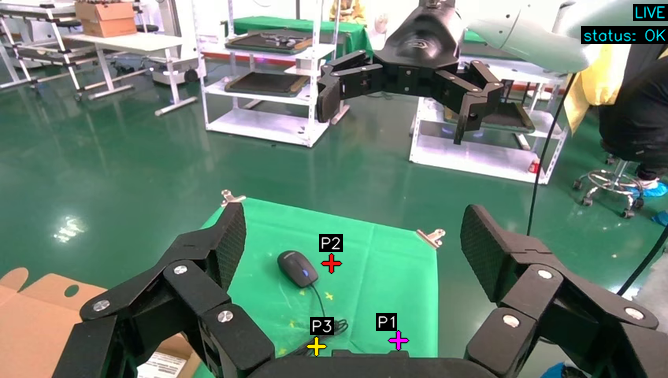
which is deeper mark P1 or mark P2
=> mark P2
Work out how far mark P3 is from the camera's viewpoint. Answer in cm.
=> around 59.9 centimeters
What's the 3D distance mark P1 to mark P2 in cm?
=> around 21.9 centimeters
